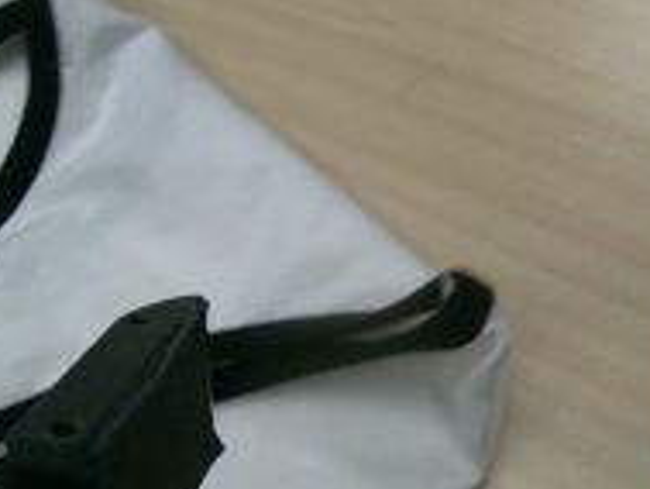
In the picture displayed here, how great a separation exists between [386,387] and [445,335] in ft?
0.06

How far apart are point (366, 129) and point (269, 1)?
2.61 inches

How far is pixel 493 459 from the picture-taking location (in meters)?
0.16

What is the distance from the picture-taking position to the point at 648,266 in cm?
17.9

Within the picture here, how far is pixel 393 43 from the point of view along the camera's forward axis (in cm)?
23.4

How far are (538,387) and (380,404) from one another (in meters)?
0.04

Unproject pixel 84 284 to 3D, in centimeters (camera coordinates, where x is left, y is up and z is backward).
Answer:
(6.1, -1.1, -19.6)

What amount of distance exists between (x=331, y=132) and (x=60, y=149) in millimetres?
82

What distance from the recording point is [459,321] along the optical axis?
6.47 inches

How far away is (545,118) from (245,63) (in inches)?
3.69

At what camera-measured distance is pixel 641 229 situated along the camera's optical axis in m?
0.18

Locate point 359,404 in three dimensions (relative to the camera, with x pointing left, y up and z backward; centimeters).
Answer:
(-0.8, -3.7, -17.1)

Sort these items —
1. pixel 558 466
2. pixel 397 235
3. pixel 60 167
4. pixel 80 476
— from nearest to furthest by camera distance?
pixel 80 476, pixel 558 466, pixel 397 235, pixel 60 167

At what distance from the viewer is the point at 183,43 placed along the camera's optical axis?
0.819 feet

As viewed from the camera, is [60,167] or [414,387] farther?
[60,167]

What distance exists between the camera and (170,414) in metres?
0.08

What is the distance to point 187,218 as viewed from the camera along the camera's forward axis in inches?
8.01

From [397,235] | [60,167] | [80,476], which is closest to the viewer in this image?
[80,476]

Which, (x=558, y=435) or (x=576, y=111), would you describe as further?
(x=576, y=111)

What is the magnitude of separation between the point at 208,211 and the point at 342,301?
0.05 meters

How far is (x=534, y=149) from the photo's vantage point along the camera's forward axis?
0.20 m

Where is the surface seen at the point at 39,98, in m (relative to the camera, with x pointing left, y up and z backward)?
(0.087, 0.044, -0.239)

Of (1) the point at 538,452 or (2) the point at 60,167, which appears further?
(2) the point at 60,167
